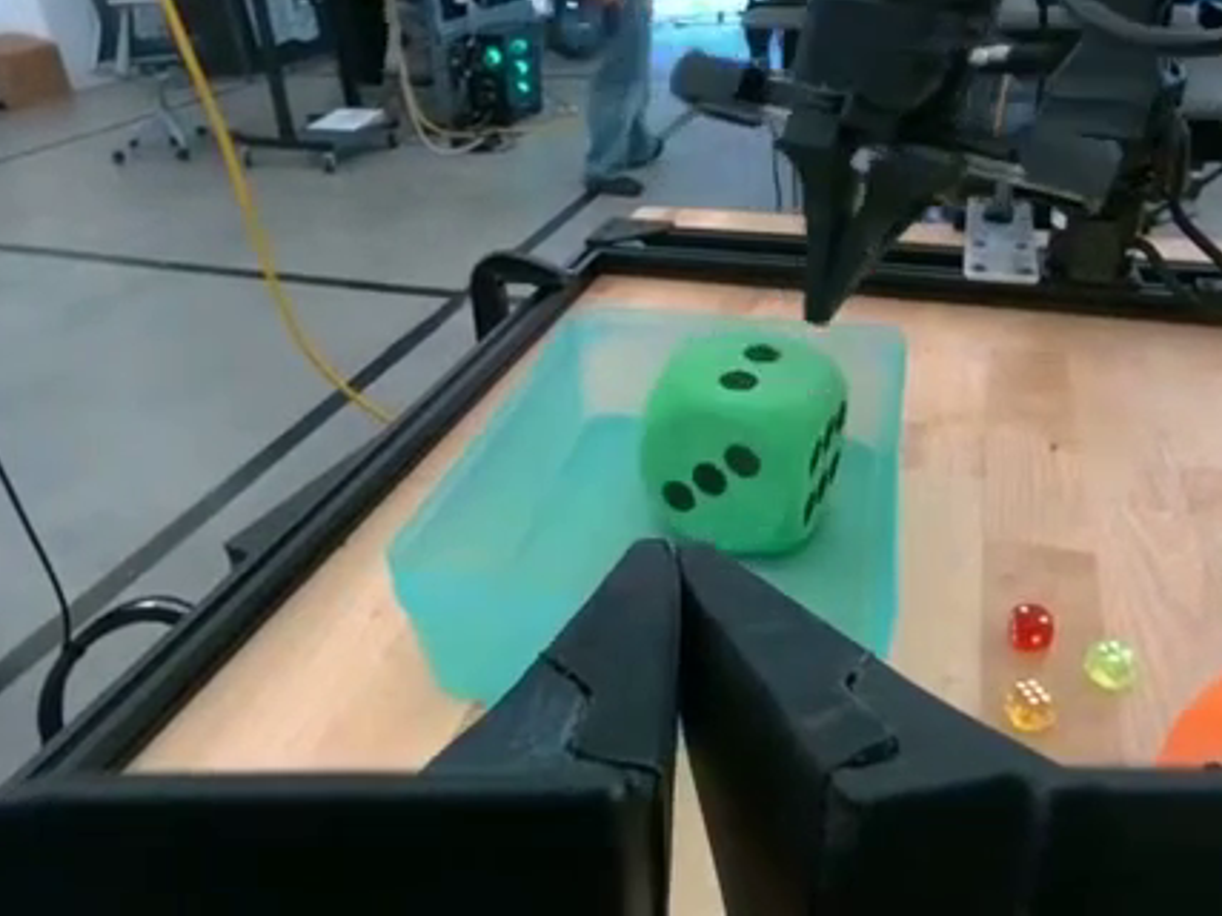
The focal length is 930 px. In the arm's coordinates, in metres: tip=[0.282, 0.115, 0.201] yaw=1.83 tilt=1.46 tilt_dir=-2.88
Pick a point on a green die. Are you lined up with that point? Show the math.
Green die: pixel (791, 356)
Going straight down, the gripper lands: below the picture
Gap right in the picture ≈ 0.075 m
Gap up in the picture ≈ 0.298 m
Picture right, in the arm's axes = (cos(yaw), sin(yaw)) = (cos(1.83), sin(1.83)) = (-0.256, 0.967)
Picture up, in the arm's axes = (-sin(yaw), cos(yaw)) = (-0.967, -0.256)
Move = gap right * picture right + gap up * picture up = 0.075 * (-0.256, 0.967) + 0.298 * (-0.967, -0.256) = (-0.307, -0.004) m
Target = tip + move = (0.282, 0.115) + (-0.307, -0.004) = (-0.025, 0.111) m
Length of the move = sqrt((-0.307)^2 + (-0.004)^2) = 0.307 m
Lined up (within 0.02 m)? 0.307 >= 0.02, so no
